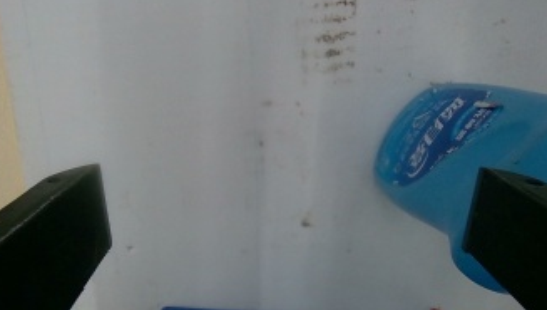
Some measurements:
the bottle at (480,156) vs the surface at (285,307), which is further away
surface at (285,307)

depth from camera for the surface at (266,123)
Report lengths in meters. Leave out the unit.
0.286

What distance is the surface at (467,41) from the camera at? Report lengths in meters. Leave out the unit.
0.270

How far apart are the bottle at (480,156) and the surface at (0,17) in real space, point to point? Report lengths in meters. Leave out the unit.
0.345

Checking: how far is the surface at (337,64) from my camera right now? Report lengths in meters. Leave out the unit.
0.276

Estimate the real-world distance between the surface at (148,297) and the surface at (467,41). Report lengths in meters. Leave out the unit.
0.332

